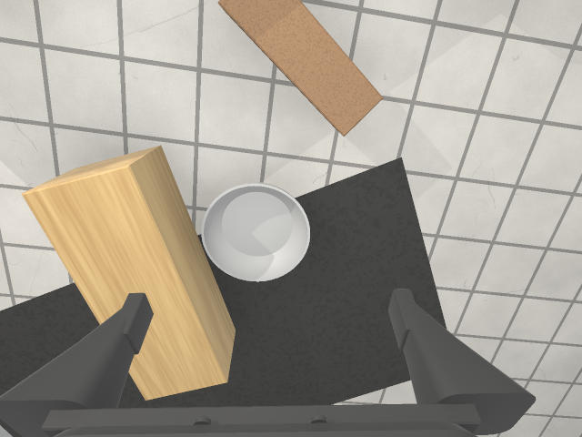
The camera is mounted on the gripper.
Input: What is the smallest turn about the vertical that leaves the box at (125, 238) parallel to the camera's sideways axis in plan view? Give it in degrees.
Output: 76
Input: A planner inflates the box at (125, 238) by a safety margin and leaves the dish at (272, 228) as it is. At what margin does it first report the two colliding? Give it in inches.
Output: 0.3
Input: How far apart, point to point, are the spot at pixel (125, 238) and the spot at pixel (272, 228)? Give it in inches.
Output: 3.7
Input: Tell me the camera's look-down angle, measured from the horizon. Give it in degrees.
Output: 67
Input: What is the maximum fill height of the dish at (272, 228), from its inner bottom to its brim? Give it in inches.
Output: 0.6
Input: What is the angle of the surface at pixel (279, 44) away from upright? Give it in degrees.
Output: 90
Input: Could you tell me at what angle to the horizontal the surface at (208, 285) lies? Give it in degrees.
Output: 90
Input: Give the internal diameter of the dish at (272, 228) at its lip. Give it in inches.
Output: 2.7
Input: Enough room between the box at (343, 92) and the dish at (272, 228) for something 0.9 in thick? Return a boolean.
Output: True
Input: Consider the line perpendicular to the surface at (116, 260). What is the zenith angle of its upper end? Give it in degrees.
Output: 0
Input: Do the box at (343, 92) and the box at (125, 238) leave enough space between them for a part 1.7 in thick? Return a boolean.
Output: True
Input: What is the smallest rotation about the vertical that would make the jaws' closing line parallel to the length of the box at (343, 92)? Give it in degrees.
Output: 45
